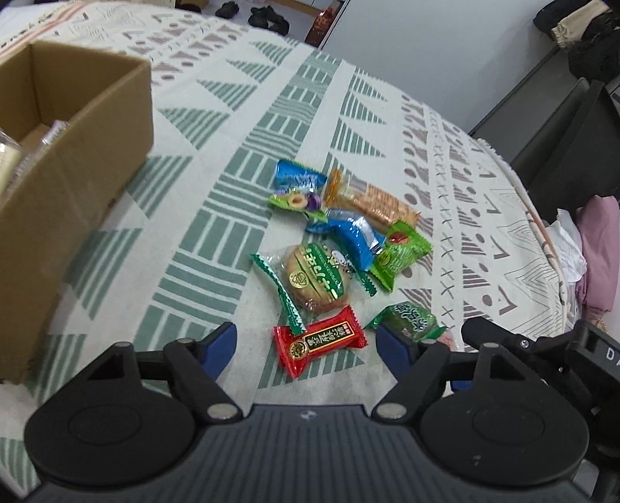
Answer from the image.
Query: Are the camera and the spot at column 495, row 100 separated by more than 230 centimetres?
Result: No.
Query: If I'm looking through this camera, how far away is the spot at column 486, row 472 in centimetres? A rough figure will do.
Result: 3 centimetres.
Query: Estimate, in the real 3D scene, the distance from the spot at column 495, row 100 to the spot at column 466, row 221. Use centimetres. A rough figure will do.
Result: That's roughly 132 centimetres.
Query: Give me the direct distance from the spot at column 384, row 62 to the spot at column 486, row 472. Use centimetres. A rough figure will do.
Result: Just about 153 centimetres.
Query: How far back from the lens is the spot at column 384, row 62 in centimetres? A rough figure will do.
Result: It's 114 centimetres away.
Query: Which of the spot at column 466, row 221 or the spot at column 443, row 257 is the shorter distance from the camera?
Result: The spot at column 443, row 257, I think.
